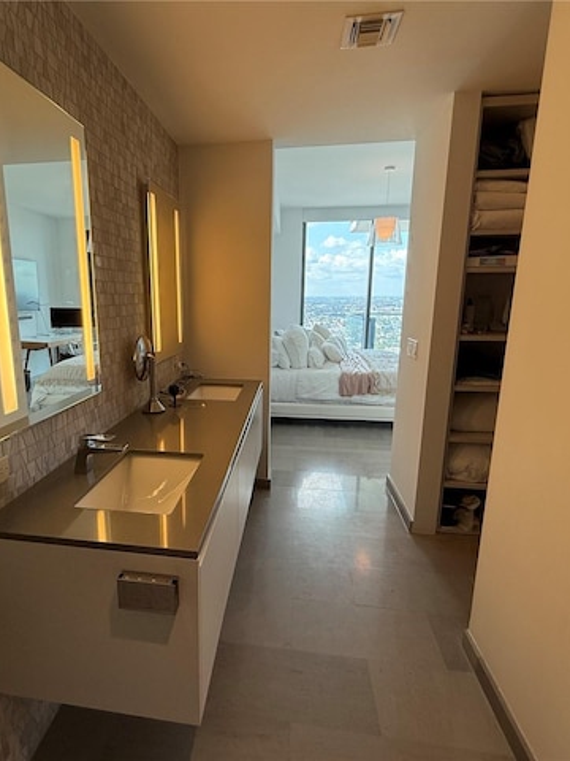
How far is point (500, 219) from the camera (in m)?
2.41
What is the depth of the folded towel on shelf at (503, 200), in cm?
240.2
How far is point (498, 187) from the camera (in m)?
2.41
